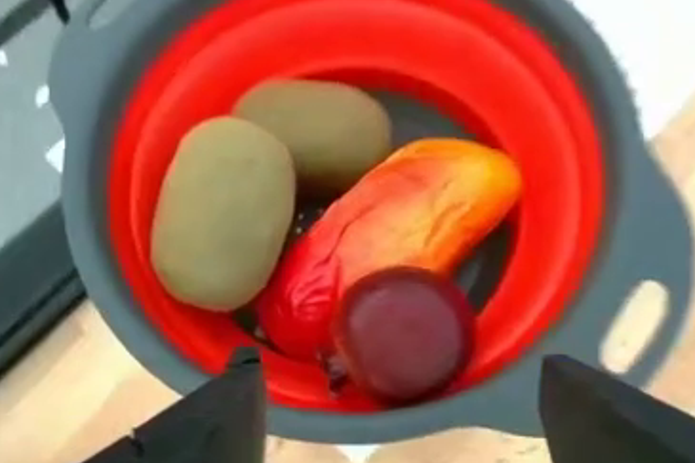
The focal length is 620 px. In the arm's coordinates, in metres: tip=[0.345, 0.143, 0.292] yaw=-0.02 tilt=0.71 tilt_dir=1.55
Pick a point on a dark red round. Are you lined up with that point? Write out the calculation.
Dark red round: at (400, 328)
Where the gripper would land if it went straight down: (379, 425)
Offset right in the image ~ 0.006 m
Offset up in the image ~ 0.027 m
Image right, in the arm's axes = (cos(yaw), sin(yaw)) = (cos(-0.02), sin(-0.02)) = (1.000, -0.020)
Image up, in the arm's axes = (-sin(yaw), cos(yaw)) = (0.020, 1.000)
Move = offset right * image right + offset up * image up = 0.006 * (1.000, -0.020) + 0.027 * (0.020, 1.000) = (0.007, 0.027) m
Goal = tip + move = (0.345, 0.143) + (0.007, 0.027) = (0.352, 0.170) m
Distance to move = sqrt(0.007**2 + 0.027**2) = 0.028 m
Lined up (within 0.02 m)? 0.028 >= 0.02, so no
